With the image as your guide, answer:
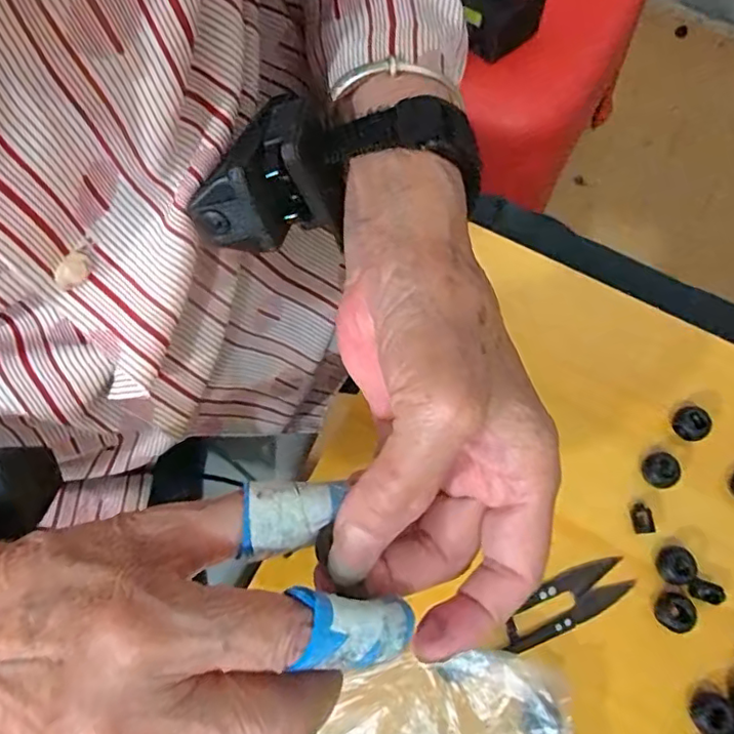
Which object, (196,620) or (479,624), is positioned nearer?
(196,620)

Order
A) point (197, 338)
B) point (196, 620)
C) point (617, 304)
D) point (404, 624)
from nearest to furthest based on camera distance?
point (196, 620)
point (404, 624)
point (197, 338)
point (617, 304)

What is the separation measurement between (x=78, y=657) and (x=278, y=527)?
63mm

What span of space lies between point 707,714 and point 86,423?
0.986 ft

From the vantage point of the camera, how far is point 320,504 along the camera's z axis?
0.638ft

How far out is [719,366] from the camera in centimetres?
32.7

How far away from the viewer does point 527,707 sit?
26.7cm

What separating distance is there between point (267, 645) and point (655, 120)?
1.091 meters

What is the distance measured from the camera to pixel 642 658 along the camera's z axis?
288 mm

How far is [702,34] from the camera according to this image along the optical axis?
101.0 cm

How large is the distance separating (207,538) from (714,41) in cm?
119.0

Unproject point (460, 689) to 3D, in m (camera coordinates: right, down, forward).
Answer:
(0.042, 0.145, 0.273)

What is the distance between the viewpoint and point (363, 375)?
0.212 metres

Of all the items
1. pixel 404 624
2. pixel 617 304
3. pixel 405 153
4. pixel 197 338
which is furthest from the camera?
pixel 617 304

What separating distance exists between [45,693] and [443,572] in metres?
0.118

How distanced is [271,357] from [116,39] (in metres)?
0.185

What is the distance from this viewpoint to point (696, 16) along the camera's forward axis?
1.014 metres

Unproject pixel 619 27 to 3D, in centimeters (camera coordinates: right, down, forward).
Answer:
(28.5, -38.3, 68.5)

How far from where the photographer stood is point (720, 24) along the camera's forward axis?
1010 mm

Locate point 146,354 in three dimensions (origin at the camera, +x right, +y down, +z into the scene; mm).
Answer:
(-81, -5, 222)

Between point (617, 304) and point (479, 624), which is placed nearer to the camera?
point (479, 624)

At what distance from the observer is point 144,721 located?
14.5 centimetres

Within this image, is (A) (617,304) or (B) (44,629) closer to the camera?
(B) (44,629)
